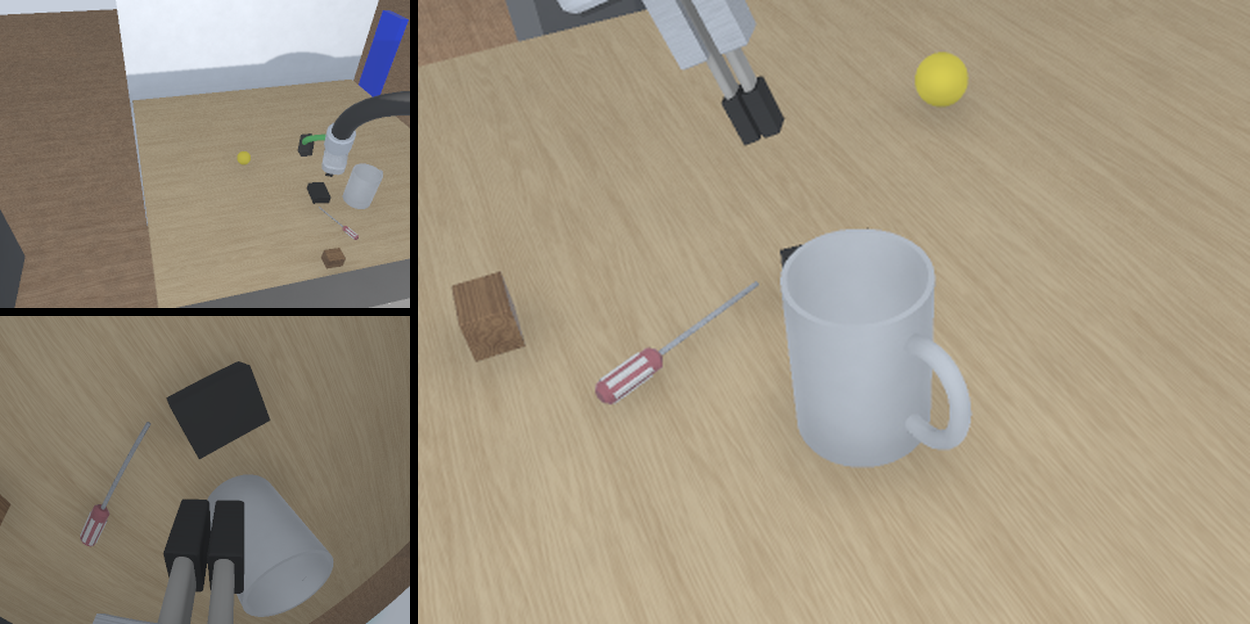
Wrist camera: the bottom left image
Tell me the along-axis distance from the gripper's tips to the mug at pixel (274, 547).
About 4.9 cm.

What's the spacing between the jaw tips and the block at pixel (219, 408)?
About 10.0 cm.

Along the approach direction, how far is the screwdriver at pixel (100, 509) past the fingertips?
About 8.0 cm.

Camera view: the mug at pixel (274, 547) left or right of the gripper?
Right.

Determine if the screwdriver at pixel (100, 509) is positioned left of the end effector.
Yes.

